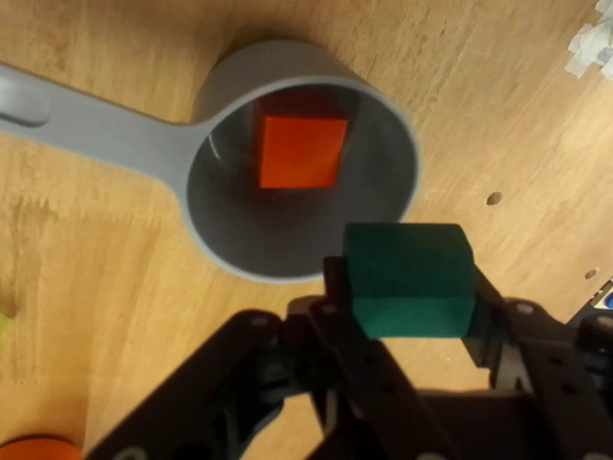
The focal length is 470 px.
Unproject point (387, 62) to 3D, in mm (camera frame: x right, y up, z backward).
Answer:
(36, 73, -205)

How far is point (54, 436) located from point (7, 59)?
25.4 centimetres

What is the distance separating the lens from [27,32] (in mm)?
167

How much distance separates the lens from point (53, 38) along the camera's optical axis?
0.170m

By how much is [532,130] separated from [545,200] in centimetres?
5.8

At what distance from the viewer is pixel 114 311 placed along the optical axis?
0.847 ft

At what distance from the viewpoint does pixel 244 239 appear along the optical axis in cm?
18.7

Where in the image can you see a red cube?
(301, 153)

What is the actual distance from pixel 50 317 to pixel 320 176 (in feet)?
0.552

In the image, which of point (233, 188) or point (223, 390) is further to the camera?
point (233, 188)

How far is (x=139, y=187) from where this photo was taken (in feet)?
0.705

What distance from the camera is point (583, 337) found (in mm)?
118

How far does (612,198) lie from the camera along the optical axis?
299 mm

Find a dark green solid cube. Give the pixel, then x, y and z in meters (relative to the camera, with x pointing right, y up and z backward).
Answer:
(409, 262), at (0.032, -0.010, -0.144)

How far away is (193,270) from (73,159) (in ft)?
0.273

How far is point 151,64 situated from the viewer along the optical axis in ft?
0.600

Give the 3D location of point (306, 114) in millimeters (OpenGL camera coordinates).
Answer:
(0, 43, -176)

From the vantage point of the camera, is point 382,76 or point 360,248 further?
point 382,76

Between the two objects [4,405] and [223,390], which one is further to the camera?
[4,405]
